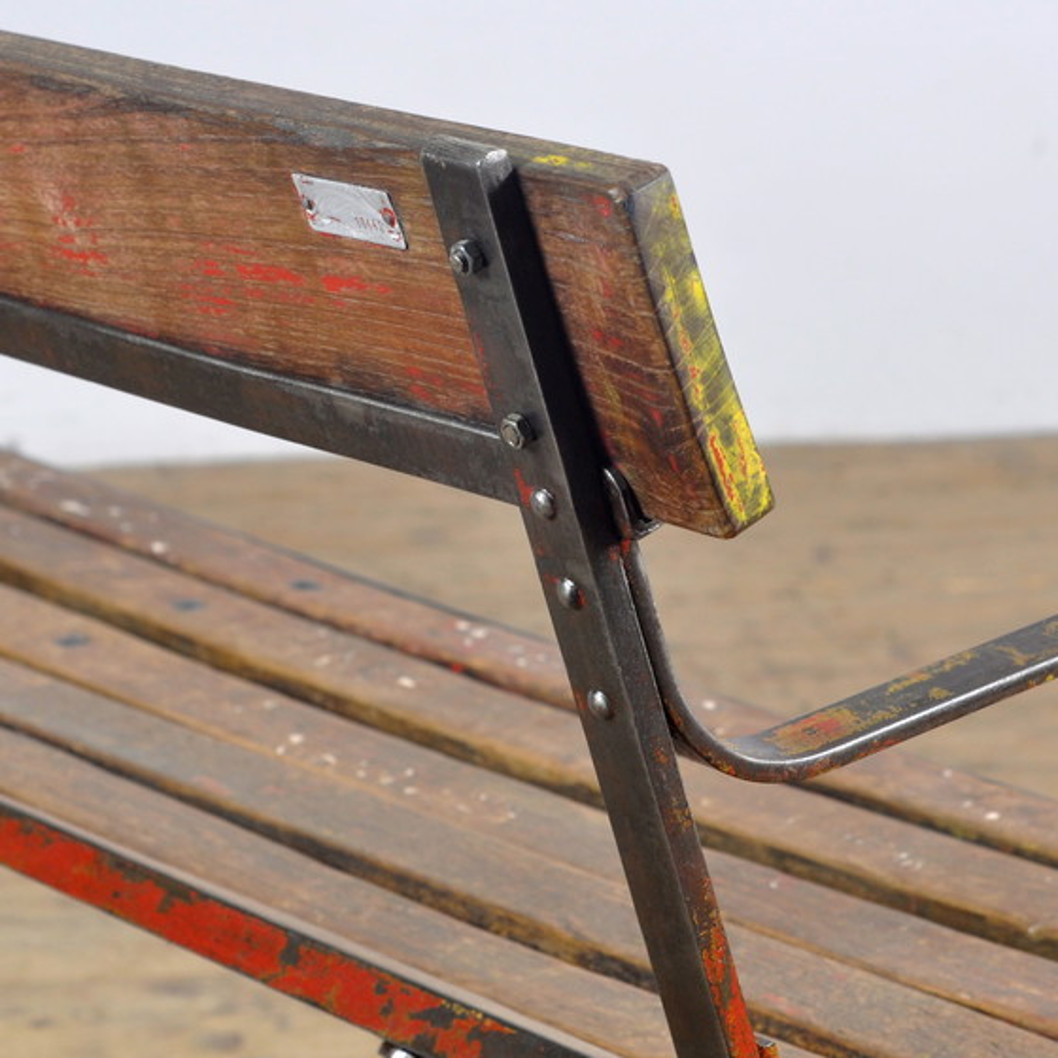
- the metal nameplate near 350,210 depth: 4.7 feet
